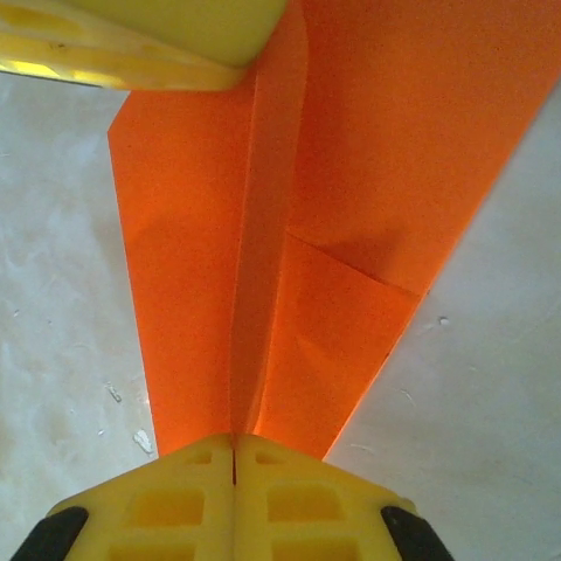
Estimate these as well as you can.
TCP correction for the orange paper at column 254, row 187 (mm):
right by 5; up by 49
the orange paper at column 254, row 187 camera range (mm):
97
